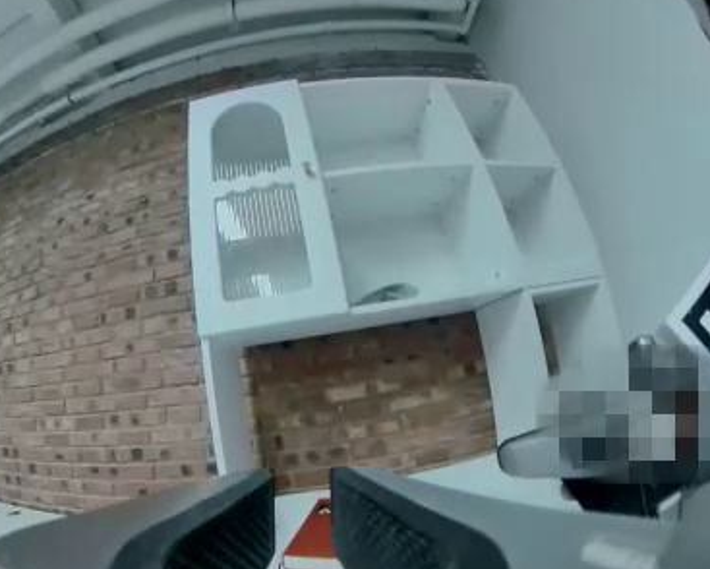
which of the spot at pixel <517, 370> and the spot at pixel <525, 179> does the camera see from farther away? the spot at pixel <525, 179>
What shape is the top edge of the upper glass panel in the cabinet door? A rounded arch
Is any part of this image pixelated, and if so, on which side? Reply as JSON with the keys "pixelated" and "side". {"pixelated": true, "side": "right"}
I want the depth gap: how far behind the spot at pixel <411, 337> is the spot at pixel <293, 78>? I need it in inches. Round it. 10 inches
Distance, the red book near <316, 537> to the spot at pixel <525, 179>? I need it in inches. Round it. 39 inches
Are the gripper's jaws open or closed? Open
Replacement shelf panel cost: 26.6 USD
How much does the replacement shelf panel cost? 26.6 USD
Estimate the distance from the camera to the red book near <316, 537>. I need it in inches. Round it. 17 inches
